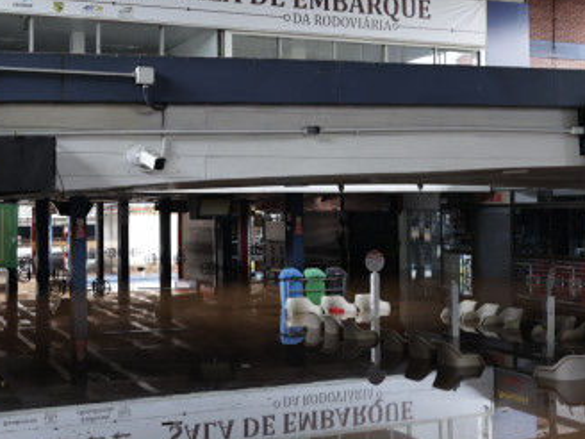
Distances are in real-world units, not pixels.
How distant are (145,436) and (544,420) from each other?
5.27m

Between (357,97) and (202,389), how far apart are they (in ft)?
21.3

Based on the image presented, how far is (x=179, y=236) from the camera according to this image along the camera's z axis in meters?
44.4

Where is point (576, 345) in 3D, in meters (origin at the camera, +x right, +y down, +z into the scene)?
(5.50, 2.42, 18.25)

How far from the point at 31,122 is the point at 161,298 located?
22.2 meters

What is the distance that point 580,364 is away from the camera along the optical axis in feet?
51.3

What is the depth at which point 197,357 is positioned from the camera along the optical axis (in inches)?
744

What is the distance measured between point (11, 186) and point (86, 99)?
4.68 ft

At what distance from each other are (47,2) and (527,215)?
18.8 meters

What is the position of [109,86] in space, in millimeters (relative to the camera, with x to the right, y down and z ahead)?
(-1926, -1406, 9979)

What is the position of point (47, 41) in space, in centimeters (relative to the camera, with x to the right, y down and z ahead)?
(-598, -434, 2306)

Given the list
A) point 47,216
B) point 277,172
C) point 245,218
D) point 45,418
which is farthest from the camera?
point 245,218

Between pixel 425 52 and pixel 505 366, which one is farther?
pixel 425 52

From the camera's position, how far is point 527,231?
33683 mm

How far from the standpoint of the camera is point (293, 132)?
35.9 ft

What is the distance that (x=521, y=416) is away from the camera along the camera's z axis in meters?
12.9

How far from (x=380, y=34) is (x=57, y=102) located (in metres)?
17.3

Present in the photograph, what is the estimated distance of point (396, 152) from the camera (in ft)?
37.5

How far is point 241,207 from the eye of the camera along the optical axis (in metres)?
36.6

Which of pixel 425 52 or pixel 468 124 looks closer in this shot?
pixel 468 124

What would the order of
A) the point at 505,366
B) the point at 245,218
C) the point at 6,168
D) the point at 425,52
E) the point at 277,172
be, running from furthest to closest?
1. the point at 245,218
2. the point at 425,52
3. the point at 505,366
4. the point at 277,172
5. the point at 6,168

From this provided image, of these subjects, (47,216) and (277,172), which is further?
(47,216)

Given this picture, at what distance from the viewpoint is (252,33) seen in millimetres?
24577
